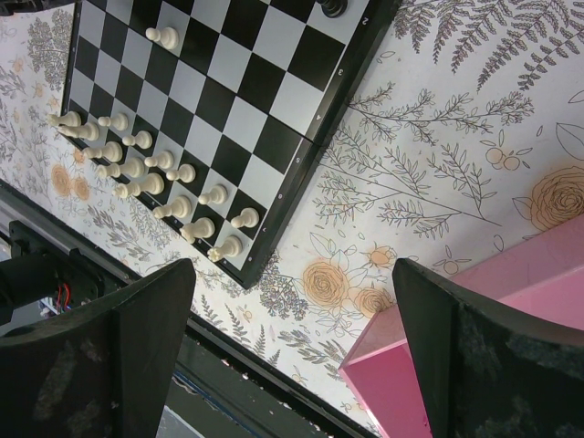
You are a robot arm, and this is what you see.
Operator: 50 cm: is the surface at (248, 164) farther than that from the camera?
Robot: no
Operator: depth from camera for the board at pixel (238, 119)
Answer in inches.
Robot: 10.7 in
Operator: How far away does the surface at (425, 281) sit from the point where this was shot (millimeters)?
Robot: 114 mm
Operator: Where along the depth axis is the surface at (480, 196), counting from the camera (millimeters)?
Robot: 220 mm
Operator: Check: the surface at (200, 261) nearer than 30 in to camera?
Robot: yes
